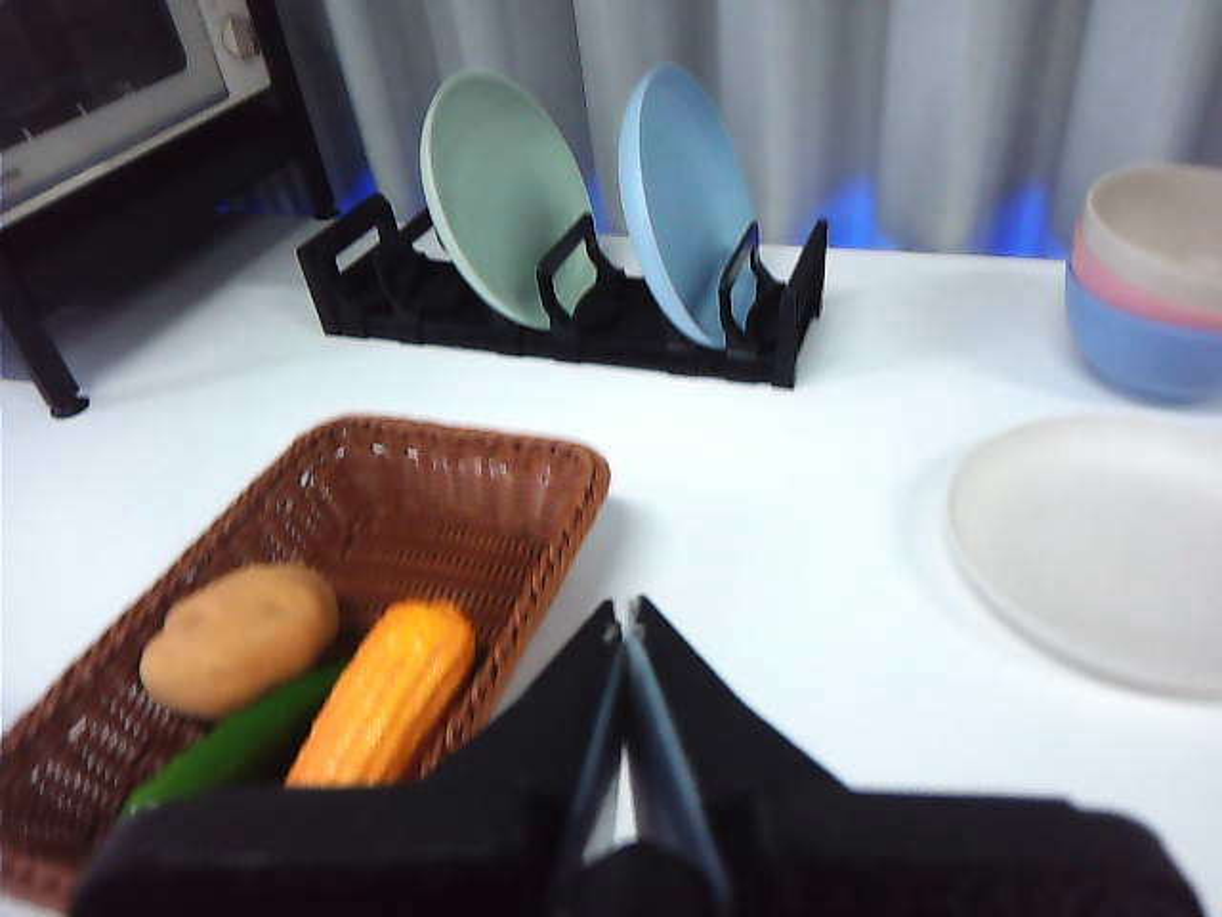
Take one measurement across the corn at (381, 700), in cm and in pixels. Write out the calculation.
Physical span ≈ 4.7 cm
Opposite edges: (340, 673), (430, 731)
Span in the image = √((430 − 340)² + (731 − 673)²) = 107 px
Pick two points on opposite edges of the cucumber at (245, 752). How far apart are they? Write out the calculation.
Physical span ≈ 2.9 cm
Opposite edges: (222, 722), (263, 775)
Span in the image = √((263 − 222)² + (775 − 722)²) = 67 px
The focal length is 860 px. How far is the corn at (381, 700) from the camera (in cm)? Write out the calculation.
Depth = focal length × physical span ÷ span in the image = 860 × 4.7 ÷ 107 = 37.8 cm
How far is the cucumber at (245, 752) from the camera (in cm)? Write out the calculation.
Depth = focal length × physical span ÷ span in the image = 860 × 2.9 ÷ 67 = 37.2 cm
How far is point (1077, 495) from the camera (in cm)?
50.5
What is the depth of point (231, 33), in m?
0.803
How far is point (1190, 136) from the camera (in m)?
0.656
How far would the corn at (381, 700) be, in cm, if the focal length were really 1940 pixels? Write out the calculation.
Depth = focal length × physical span ÷ span in the image = 1940 × 4.7 ÷ 107 = 85.2 cm
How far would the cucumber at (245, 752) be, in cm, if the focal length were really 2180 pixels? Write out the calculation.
Depth = focal length × physical span ÷ span in the image = 2180 × 2.9 ÷ 67 = 94.4 cm
